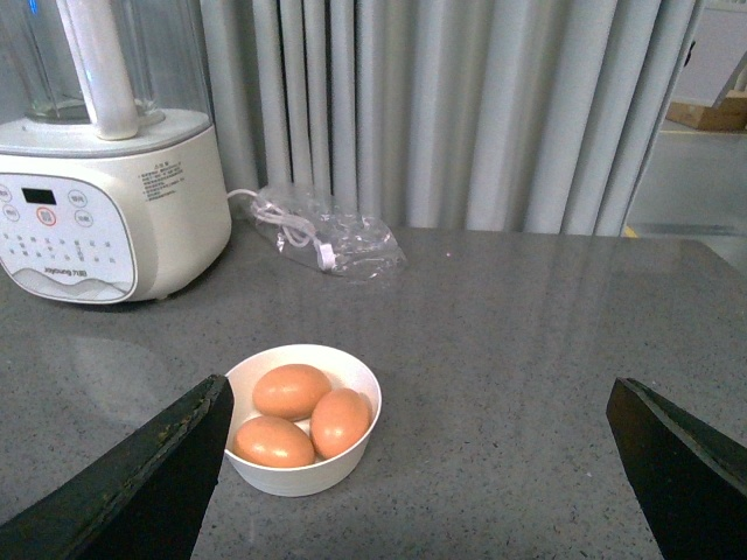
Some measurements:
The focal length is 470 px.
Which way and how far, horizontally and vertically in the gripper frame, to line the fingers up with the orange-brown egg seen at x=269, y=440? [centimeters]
left by 7.6 cm; down by 16.6 cm

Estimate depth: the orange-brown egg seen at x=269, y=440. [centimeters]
29.8 cm

